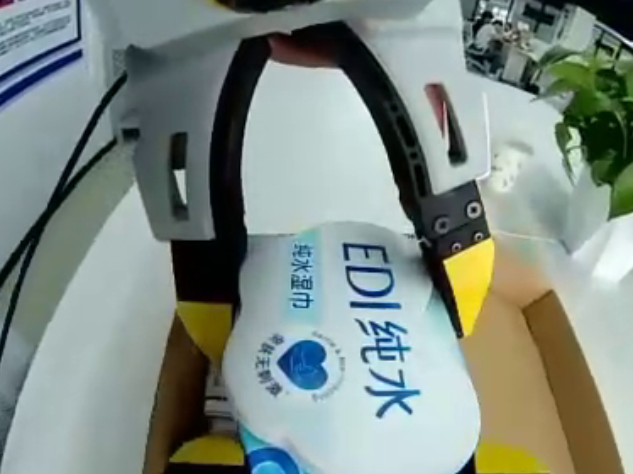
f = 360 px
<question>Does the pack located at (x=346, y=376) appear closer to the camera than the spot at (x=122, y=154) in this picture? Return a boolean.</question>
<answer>True</answer>
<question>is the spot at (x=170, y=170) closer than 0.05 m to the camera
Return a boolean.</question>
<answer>False</answer>
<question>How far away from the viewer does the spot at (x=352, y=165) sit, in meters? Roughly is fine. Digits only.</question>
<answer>0.52</answer>
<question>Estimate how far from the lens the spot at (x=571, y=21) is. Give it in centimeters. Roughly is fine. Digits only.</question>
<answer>394</answer>
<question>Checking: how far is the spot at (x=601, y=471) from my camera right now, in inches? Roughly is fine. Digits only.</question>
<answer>6</answer>
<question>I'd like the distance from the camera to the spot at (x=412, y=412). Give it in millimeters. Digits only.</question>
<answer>82</answer>
